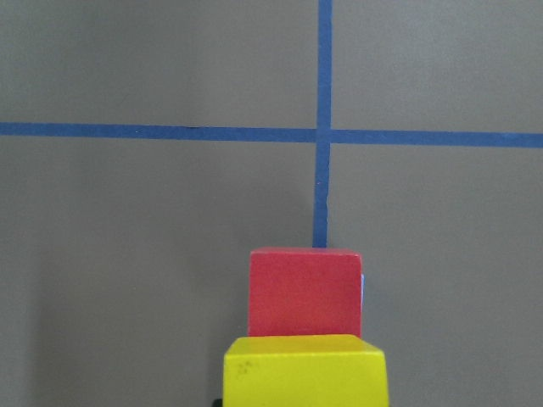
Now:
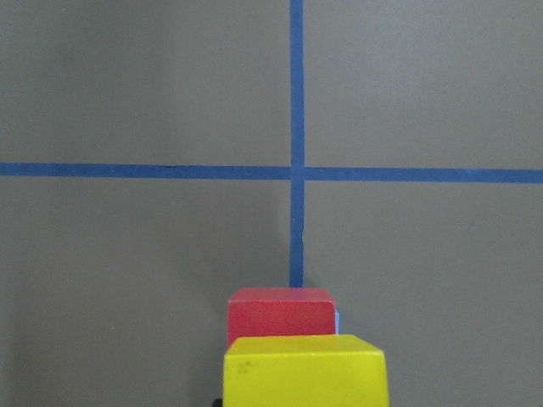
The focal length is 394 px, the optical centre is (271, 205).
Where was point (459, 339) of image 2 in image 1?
[488, 310]
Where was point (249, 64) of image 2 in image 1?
[276, 23]
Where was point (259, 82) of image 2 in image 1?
[285, 41]
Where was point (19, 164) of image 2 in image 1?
[44, 125]
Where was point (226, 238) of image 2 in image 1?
[249, 201]
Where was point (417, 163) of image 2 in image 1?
[450, 126]
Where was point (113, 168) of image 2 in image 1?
[136, 129]
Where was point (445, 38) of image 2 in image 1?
out of view
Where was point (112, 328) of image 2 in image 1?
[134, 288]
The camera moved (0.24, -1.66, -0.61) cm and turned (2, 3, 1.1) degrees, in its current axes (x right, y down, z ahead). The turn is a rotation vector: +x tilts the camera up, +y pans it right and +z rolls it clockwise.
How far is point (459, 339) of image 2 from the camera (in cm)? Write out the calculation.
Match in image 1: (488, 310)
Lens distortion: small
Without the rotation = (488, 310) rotated by (-2, -3, -1.1) degrees = (466, 318)
Parallax in y = 318 − 339 = -21 px
Pixels from centre = 318 − 205 = 113 px
Depth = (focal length × move down − pixels from centre × move ahead) ÷ parallax = (394 × (-1.66) − 113 × (-0.61)) ÷ (-21) = (-654.04 − (-68.93)) ÷ (-21) = -585.11 ÷ (-21) = 27.9 cm
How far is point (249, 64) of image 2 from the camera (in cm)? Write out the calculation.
Match in image 1: (276, 23)
Lens distortion: small
Without the rotation = (276, 23) rotated by (-2, -3, -1.1) degrees = (252, 39)
Parallax in y = 39 − 64 = -25 px
Pixels from centre = 39 − 205 = -166 px
Depth = (focal length × move down − pixels from centre × move ahead) ÷ parallax = (394 × (-1.66) − (-166) × (-0.61)) ÷ (-25) = (-654.04 − 101.26) ÷ (-25) = -755.3 ÷ (-25) = 30.2 cm
